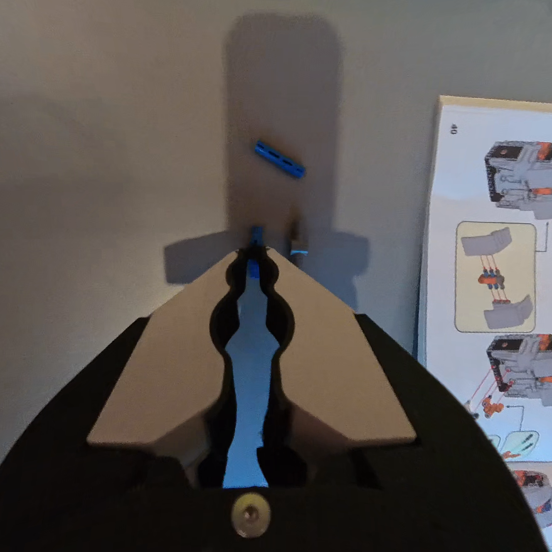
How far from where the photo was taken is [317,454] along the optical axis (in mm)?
69

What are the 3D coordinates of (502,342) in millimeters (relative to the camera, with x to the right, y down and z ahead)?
(108, 32, 167)

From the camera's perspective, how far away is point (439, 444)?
0.213ft

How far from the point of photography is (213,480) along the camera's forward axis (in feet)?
0.56

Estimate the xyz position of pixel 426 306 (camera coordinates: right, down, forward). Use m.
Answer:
(0.070, 0.015, 0.163)

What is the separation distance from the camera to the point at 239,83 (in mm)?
143

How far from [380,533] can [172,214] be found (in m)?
0.13

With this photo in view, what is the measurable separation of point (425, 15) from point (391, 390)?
0.16 metres

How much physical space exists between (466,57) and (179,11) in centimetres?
12.5

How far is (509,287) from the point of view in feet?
0.55

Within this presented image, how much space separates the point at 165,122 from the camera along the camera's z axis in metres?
0.14

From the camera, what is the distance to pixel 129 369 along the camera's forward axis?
77 millimetres

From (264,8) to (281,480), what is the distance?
21.8cm

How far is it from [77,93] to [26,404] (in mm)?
141

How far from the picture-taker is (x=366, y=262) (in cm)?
16.4

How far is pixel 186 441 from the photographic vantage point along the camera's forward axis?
0.215ft

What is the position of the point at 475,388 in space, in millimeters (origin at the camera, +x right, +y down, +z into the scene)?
(94, 54, 165)
